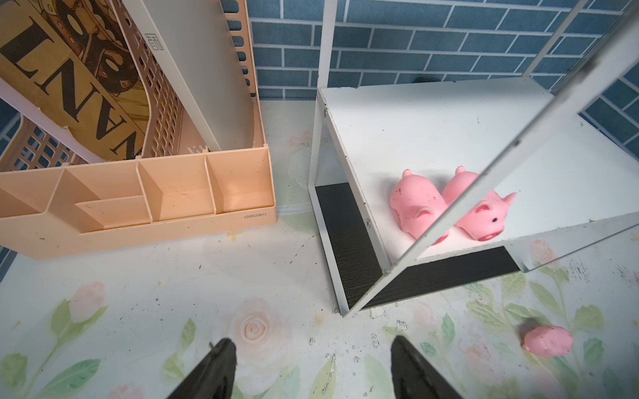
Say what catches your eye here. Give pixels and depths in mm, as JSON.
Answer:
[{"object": "peach file organizer", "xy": [138, 206], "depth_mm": 292}]

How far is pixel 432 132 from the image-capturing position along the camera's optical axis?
22.0 cm

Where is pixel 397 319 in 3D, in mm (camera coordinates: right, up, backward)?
(113, -131, -297)

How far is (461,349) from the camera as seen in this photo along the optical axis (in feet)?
0.935

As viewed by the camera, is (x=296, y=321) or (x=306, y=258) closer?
(x=296, y=321)

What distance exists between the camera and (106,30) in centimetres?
30.6

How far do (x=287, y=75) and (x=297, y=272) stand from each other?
16.71 inches

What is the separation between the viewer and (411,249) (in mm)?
121

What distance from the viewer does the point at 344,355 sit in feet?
0.889

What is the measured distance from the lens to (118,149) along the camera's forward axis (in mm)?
300

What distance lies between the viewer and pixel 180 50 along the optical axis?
0.738ft

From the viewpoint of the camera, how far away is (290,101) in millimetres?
512

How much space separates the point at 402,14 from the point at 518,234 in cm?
48.7

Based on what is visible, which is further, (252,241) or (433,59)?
(433,59)

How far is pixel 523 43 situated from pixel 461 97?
49.3cm

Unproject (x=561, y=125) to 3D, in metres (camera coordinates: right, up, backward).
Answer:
(0.068, 0.023, -0.061)

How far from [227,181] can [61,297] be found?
9.42 inches

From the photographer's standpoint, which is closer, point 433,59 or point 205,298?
point 205,298
